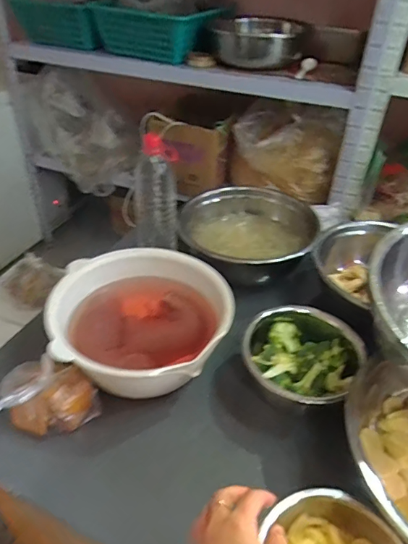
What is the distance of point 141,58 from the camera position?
5.377ft

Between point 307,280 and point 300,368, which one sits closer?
point 300,368

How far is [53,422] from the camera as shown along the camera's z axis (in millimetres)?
683

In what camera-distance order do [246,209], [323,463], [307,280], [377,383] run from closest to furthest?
1. [323,463]
2. [377,383]
3. [307,280]
4. [246,209]

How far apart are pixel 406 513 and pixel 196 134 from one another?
131.9cm

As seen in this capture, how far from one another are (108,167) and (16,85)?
22.45 inches

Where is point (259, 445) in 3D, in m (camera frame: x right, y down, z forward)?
(0.091, 0.288, 0.705)

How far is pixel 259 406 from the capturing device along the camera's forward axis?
0.745 meters

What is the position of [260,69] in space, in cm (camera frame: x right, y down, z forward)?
(21.1, -76.1, 160.7)

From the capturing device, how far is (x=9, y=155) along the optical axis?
195.2cm

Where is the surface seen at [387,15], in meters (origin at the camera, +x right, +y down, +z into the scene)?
(0.533, -0.745, 1.240)

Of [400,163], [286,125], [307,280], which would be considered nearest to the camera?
[307,280]

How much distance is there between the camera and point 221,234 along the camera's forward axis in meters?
1.028

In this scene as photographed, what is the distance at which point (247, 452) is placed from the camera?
2.293ft

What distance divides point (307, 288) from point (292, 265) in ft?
0.221

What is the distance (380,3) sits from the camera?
4.147ft

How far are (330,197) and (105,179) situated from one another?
94.4 cm

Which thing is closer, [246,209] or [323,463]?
[323,463]

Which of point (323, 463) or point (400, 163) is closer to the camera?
point (323, 463)

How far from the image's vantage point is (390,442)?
68.3 centimetres

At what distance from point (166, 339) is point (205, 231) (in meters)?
0.326

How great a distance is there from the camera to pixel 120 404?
741 millimetres

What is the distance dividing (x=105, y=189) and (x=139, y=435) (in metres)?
1.377
